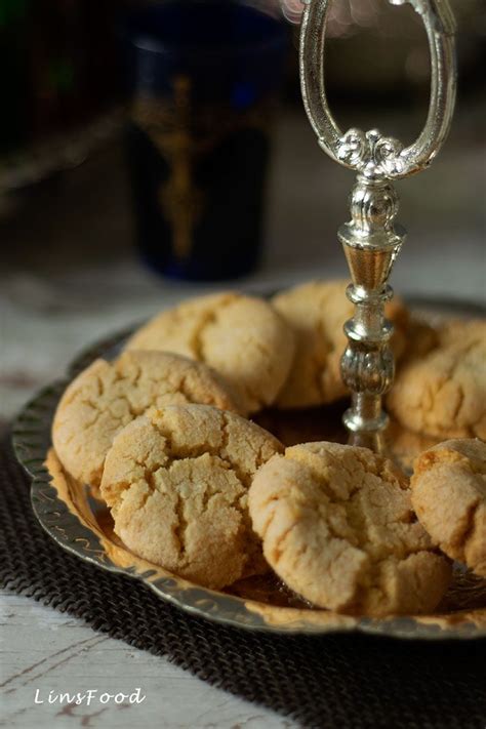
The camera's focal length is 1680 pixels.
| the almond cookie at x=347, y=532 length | 2 inches. |
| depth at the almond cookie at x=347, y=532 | 17 inches. |
